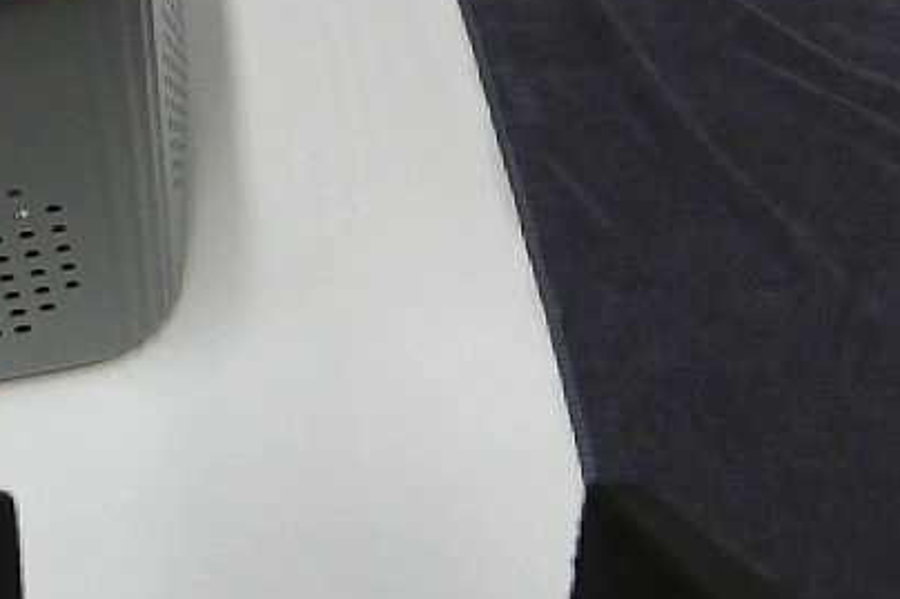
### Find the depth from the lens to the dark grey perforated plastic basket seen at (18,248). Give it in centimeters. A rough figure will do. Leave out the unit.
36

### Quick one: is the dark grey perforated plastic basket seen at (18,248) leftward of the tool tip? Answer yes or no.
yes

